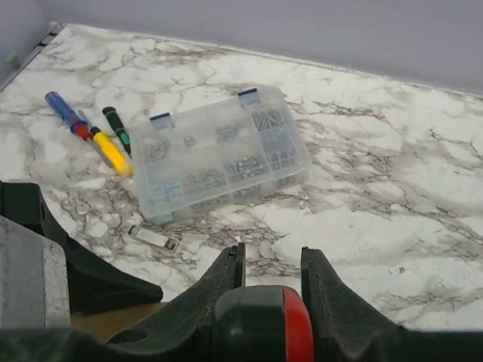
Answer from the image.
[request] From end to end, how long is the box at (234, 151), in centimeters? Just the number.
[reply] 20.1
[request] If you measured straight from the yellow screwdriver at (121, 164) to the box at (234, 151) with a ruler, what would you get, in centimeters? Just the number.
[reply] 15.3
